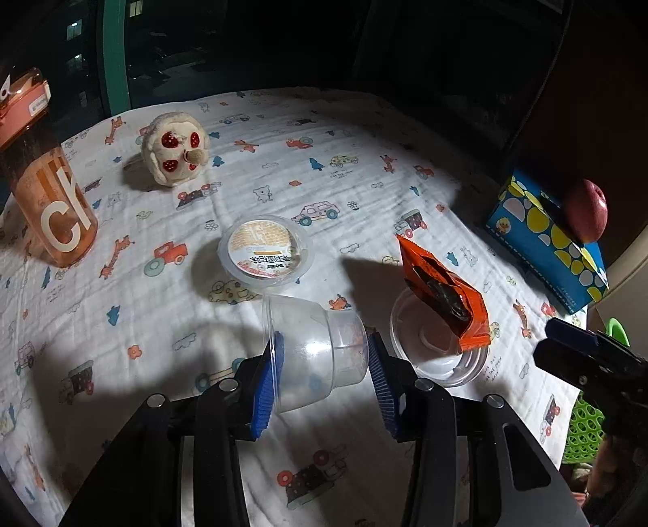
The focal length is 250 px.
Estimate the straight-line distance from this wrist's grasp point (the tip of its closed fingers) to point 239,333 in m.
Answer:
0.073

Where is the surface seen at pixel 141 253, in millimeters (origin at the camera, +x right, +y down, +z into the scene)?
(-171, -21, 189)

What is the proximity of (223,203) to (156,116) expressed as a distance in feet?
0.854

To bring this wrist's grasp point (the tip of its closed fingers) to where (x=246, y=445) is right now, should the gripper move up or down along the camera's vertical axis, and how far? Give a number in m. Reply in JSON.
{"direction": "down", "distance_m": 0.074}

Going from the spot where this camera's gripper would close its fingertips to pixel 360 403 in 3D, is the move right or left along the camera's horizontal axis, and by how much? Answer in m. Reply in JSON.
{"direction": "right", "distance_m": 0.026}

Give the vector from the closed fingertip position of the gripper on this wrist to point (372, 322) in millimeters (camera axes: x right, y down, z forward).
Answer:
(39, 2, 63)

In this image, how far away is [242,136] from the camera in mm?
325

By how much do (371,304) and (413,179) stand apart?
222 millimetres

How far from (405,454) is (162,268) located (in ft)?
0.802

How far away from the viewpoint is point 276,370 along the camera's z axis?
0.100 m

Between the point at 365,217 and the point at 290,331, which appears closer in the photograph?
the point at 290,331

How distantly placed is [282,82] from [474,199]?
0.469 meters

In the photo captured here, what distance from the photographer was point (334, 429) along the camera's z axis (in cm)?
14.4

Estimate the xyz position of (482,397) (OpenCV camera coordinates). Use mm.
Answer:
(139, 106, 167)

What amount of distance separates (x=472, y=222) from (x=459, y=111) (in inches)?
15.08

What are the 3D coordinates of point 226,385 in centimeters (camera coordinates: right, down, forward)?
(-3.4, 3.8, 7.7)

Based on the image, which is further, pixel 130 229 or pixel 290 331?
pixel 130 229

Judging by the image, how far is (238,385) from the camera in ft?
0.254

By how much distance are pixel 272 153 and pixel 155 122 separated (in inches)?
6.46

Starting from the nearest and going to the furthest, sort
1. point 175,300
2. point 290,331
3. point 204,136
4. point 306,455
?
point 290,331, point 306,455, point 175,300, point 204,136

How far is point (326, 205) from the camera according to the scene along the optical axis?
0.260 metres

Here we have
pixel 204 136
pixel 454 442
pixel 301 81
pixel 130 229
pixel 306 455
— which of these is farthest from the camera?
pixel 301 81

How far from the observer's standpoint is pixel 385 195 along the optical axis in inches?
11.44

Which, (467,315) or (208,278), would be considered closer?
(467,315)

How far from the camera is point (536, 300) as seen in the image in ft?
0.779

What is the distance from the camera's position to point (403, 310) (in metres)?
0.196

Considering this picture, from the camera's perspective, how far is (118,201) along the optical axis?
8.58 inches
